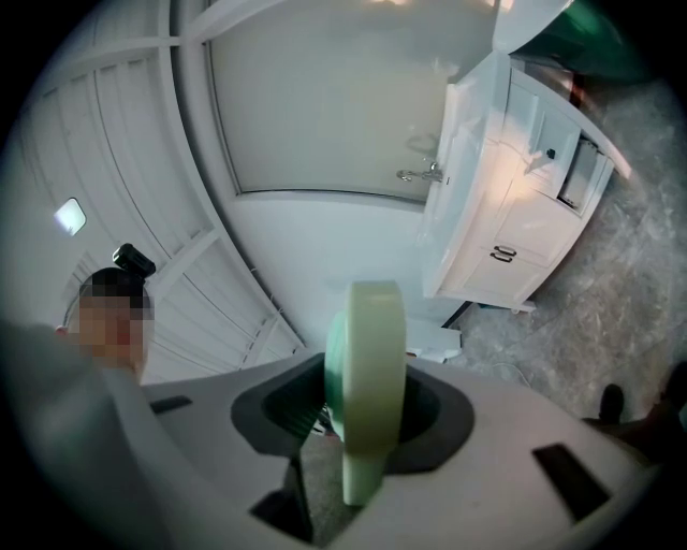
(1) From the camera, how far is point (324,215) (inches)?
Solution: 47.8 in
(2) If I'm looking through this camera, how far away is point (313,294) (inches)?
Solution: 87.0 in
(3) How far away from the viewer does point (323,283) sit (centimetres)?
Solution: 191.8 cm
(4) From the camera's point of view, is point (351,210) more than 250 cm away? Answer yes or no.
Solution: no
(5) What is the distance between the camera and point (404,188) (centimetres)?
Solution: 103.9 cm
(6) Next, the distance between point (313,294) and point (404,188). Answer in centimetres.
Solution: 171.3 cm
